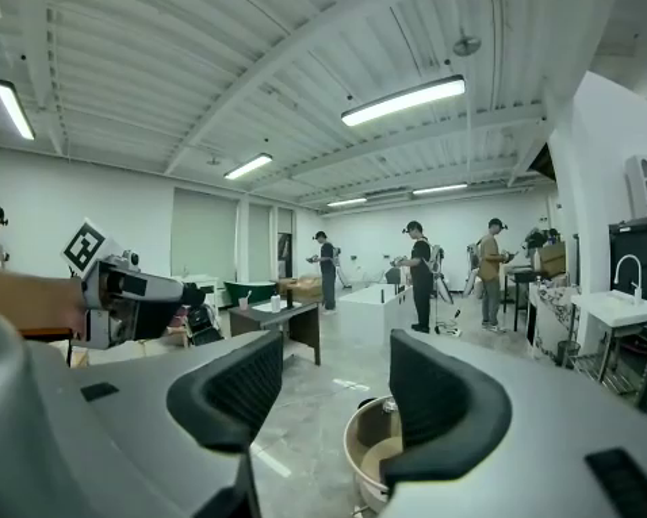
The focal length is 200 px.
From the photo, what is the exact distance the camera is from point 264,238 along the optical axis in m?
5.40

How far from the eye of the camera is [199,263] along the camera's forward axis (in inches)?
159.07

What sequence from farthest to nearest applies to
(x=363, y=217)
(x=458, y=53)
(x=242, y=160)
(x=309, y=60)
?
(x=363, y=217), (x=242, y=160), (x=309, y=60), (x=458, y=53)

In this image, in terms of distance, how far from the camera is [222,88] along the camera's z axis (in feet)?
5.13

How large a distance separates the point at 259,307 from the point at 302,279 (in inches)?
125.82

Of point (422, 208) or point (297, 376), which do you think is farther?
point (422, 208)

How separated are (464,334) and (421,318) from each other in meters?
0.71

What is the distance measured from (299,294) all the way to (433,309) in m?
2.98

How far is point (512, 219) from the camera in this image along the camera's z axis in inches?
151.96

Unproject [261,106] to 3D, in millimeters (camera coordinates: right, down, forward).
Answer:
(-725, -1689, 1887)

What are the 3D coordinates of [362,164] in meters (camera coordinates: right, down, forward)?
(0.734, -1.817, 3.625)

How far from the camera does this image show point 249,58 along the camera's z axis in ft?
4.09

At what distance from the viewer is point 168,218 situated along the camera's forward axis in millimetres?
3399

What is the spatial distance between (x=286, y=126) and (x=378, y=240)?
13.744 feet

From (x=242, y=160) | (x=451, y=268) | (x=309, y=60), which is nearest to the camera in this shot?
(x=309, y=60)

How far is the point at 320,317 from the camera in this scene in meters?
4.00

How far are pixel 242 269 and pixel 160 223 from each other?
2.06m

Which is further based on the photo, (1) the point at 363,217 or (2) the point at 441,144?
(1) the point at 363,217

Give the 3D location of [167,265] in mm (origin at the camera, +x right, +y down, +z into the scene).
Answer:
(-2927, 200, 3401)

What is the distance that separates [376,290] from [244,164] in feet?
9.94

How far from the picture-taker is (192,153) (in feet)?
9.15

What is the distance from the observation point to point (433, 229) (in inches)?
199.42

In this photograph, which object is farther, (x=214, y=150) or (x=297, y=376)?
(x=214, y=150)
